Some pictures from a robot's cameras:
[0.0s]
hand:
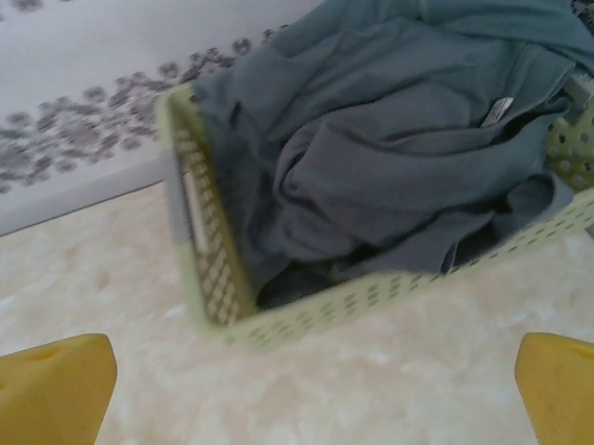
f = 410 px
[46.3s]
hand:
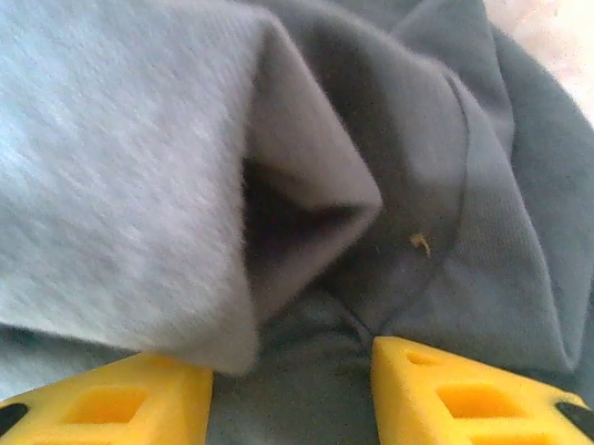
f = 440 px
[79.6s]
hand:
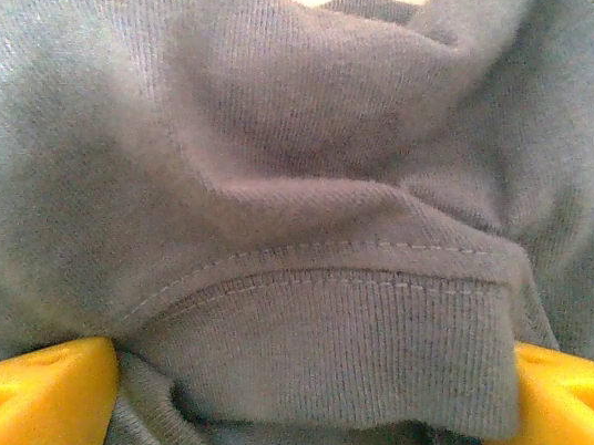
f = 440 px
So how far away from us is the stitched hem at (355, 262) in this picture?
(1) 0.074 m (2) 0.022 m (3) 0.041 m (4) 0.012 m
1
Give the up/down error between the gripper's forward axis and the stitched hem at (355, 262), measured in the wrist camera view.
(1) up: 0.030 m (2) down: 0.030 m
1
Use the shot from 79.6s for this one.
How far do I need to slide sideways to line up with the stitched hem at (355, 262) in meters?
Right: 0.010 m.
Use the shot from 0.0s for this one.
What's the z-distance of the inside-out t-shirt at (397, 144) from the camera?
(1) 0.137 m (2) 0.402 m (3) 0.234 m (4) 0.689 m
3
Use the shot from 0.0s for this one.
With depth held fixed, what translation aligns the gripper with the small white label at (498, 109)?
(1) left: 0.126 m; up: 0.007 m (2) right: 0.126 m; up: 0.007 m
2
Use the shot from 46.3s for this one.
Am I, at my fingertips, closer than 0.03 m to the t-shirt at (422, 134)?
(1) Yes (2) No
2
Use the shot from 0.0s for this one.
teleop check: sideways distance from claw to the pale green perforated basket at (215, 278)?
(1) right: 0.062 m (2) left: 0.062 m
2
